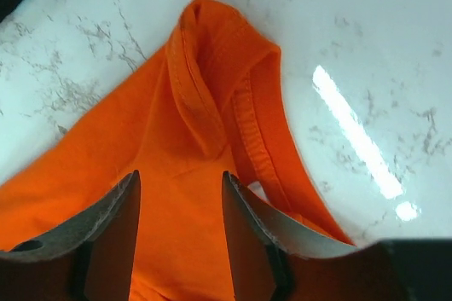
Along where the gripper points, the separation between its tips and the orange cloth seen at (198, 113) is 3.9 cm.
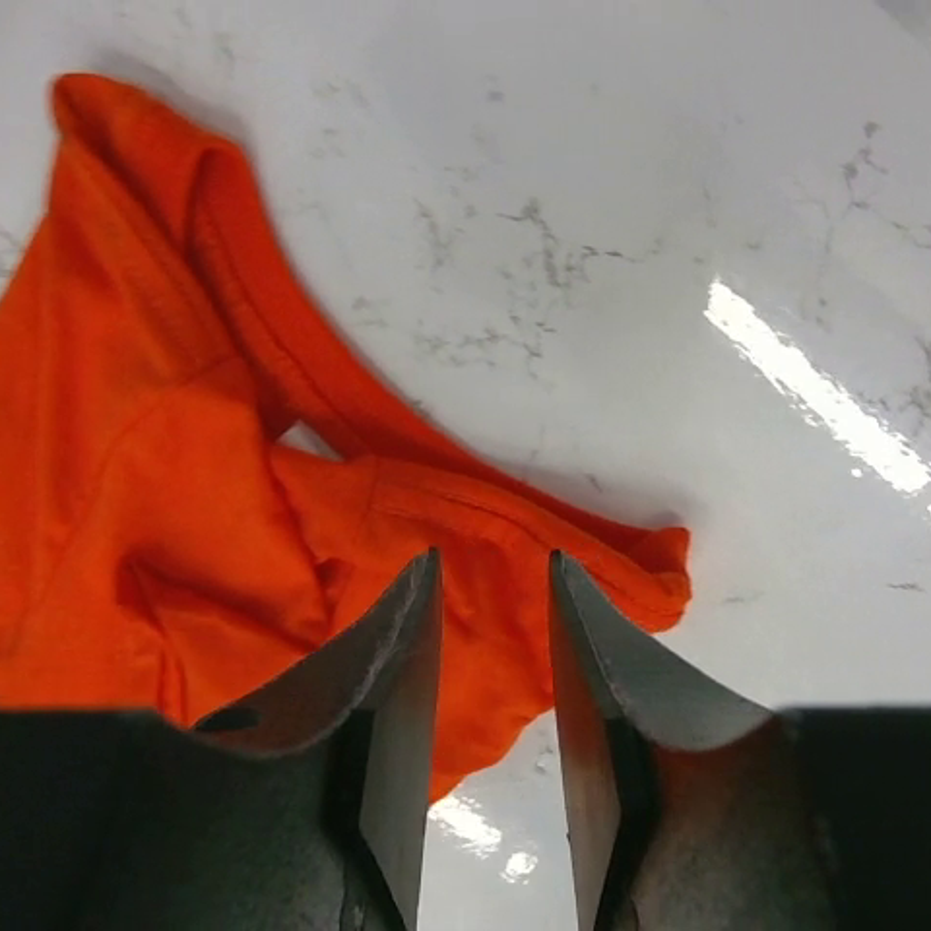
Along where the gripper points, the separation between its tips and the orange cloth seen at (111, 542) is 5.5 cm.
